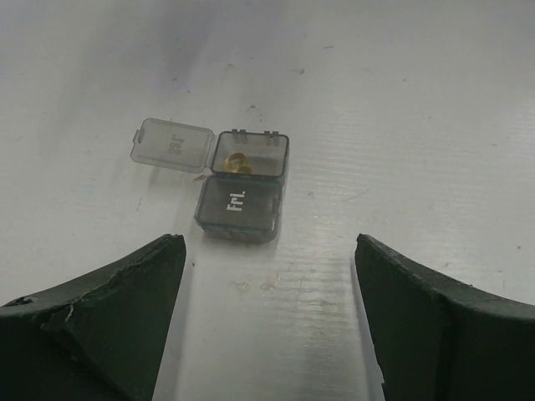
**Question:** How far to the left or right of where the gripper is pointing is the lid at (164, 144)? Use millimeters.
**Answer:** The left/right gap between the gripper fingers and the lid at (164, 144) measures 55 millimeters to the left.

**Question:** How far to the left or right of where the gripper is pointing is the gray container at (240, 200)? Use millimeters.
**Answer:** The left/right gap between the gripper fingers and the gray container at (240, 200) measures 13 millimeters to the left.

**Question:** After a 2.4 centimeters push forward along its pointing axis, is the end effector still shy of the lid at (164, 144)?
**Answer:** Yes

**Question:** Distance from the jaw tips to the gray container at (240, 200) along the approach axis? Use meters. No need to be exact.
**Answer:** Measured along the approach axis, the fingertips are short of the gray container at (240, 200) by 0.02 meters.

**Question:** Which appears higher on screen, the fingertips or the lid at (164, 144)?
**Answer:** In the picture, the lid at (164, 144) appears higher than the fingertips.

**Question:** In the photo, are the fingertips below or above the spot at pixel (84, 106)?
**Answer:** The fingertips appear below the spot at pixel (84, 106) in the photo.

